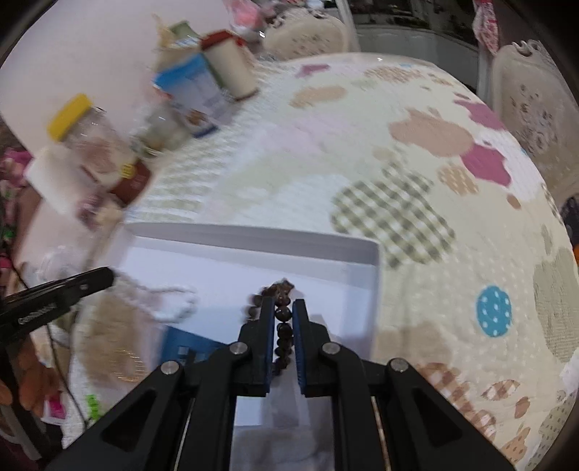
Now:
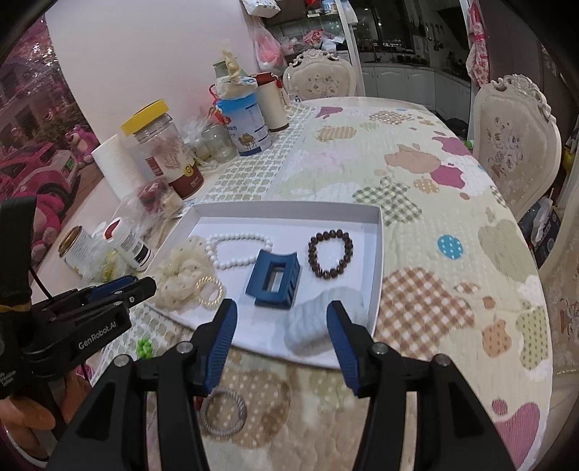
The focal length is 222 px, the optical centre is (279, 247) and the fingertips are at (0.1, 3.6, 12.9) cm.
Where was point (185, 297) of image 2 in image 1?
[101, 373]
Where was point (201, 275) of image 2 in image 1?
[115, 344]
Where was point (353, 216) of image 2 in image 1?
[331, 252]
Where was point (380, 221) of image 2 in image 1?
[377, 262]
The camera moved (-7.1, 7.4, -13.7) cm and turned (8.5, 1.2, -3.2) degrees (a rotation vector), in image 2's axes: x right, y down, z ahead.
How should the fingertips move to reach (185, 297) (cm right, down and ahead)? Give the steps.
Match in image 1: (101, 373)
Lens distortion: too large to triangulate
Estimated depth ≈ 27.4 cm
Right of the camera ≈ -12.6 cm
Down from the camera ≈ 6.7 cm
From the fingertips = (right, down, depth) - fingertips = (-12.6, 6.7, 27.4) - (0.1, 3.6, 12.9) = (-12.7, 3.1, 14.5) cm
Between the fingers? no
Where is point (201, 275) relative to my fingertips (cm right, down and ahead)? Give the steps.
Match in image 1: (115, 344)
Lens distortion: too large to triangulate
Estimated depth ≈ 28.8 cm
Right of the camera ≈ -10.6 cm
Down from the camera ≈ 3.8 cm
From the fingertips = (right, down, depth) - fingertips = (-10.6, 3.8, 28.8) - (0.1, 3.6, 12.9) = (-10.7, 0.2, 15.9) cm
Between the fingers? no
